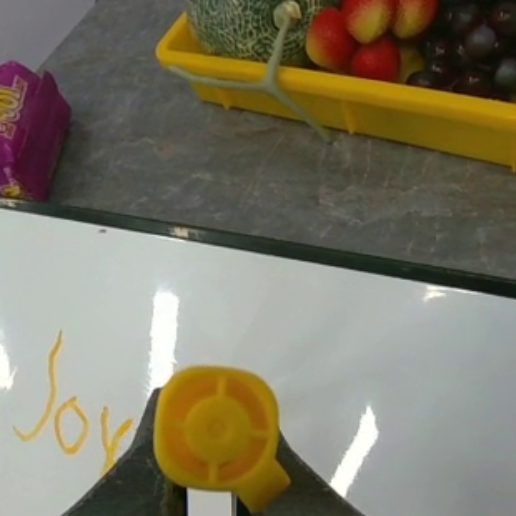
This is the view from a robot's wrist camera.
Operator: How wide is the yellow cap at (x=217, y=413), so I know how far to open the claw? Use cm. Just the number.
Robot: 1.6
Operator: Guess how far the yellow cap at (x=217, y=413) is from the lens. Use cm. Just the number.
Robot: 8.2
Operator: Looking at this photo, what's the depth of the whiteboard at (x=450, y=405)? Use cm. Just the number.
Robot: 20.5
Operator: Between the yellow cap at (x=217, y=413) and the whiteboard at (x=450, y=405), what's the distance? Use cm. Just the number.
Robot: 14.3
